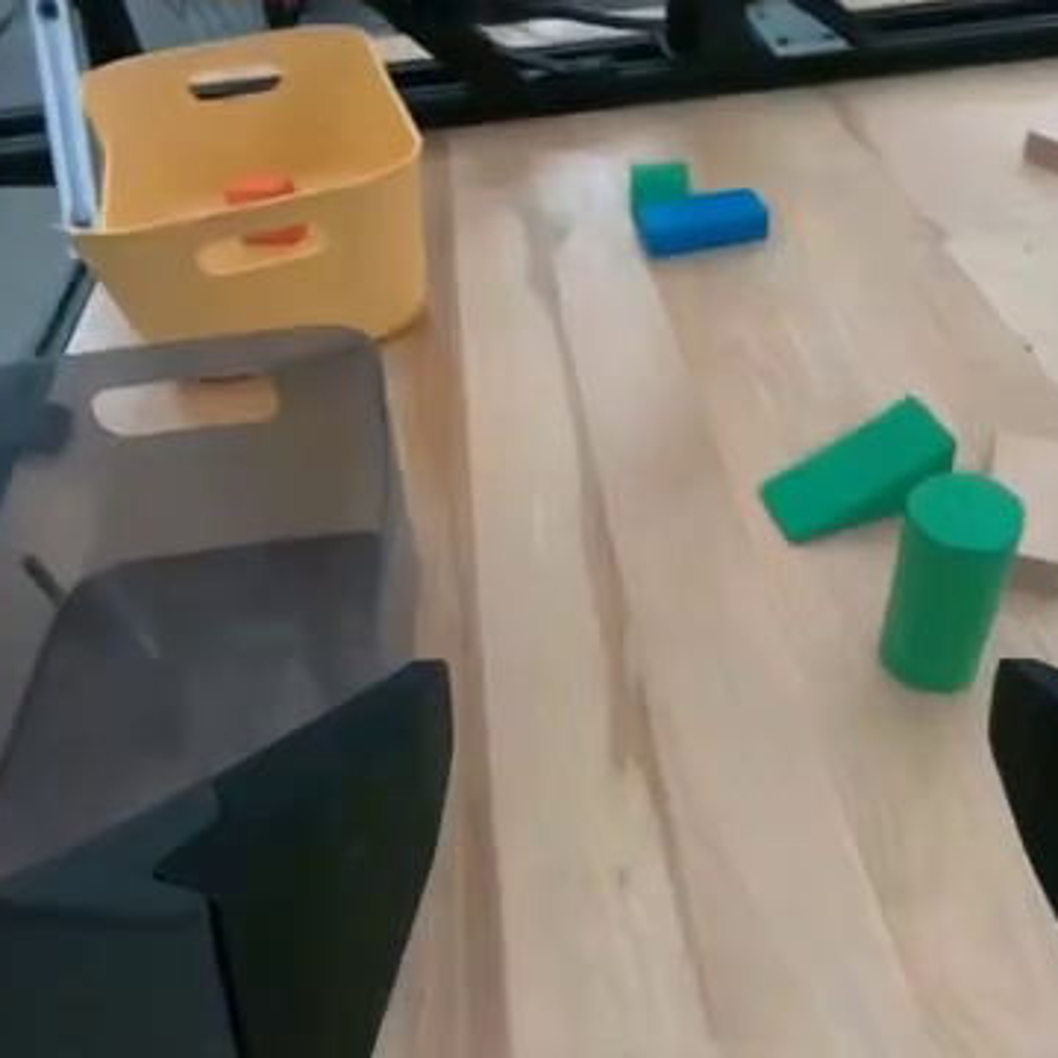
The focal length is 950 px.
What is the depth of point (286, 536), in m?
0.334
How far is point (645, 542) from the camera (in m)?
0.328
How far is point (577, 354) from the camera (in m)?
0.407
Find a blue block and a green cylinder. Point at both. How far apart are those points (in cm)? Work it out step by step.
Blue block: pixel (718, 218), depth ≈ 45.5 cm
Green cylinder: pixel (959, 539), depth ≈ 24.0 cm
Difference across the image ≈ 15.7 cm
Depth difference = 45.5 − 24.0 = 21.5 cm
Distance = √(difference across the image² + depth difference²) = √(15.7² + 21.5²) = 26.6 cm
